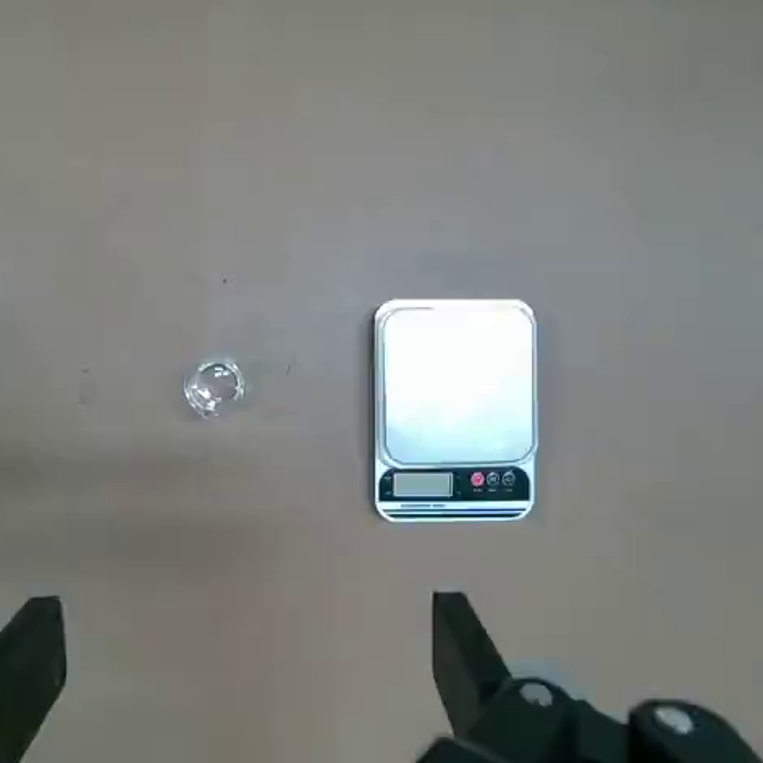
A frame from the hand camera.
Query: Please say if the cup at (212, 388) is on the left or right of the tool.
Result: I'd say left.
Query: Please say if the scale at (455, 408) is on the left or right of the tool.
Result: I'd say right.
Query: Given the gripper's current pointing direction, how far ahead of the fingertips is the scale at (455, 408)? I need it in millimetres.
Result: I'd say 406 mm.
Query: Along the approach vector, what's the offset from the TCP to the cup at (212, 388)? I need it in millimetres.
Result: About 434 mm along the axis.
